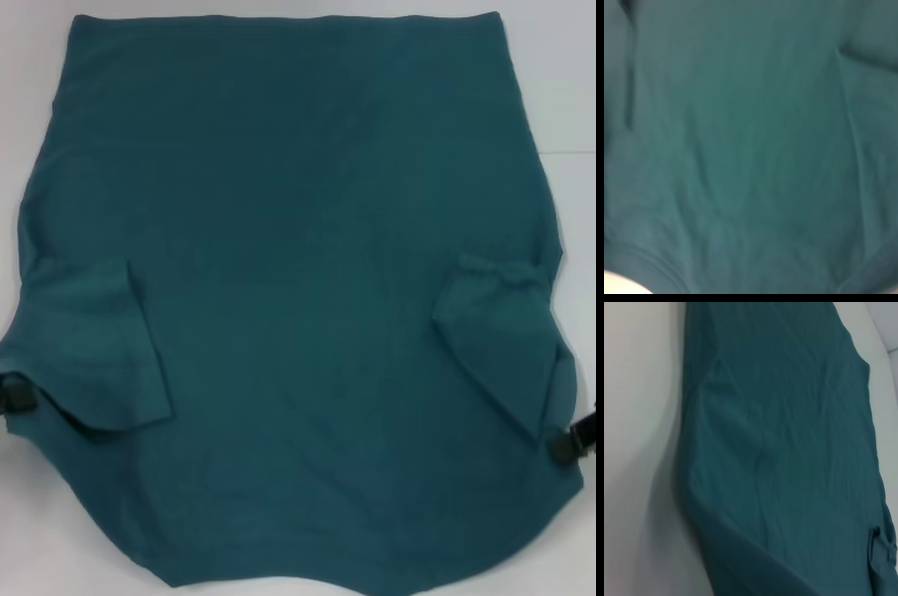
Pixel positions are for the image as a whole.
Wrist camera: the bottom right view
Order the shirt near (793, 454) and the point at (672, 329) by distance to the camera: which is closest?
The point at (672, 329)
I want to know how far the point at (623, 368) is from the camera. (Unit: inches)
Approx. 8.2 inches
Which is the more distant of the point at (746, 524) and the point at (695, 516)?
The point at (746, 524)
Is the point at (775, 379) or is the point at (669, 585) the farther one from the camera?
The point at (775, 379)
What depth does the camera see the point at (708, 369) at (inches)?
Approx. 10.4 inches
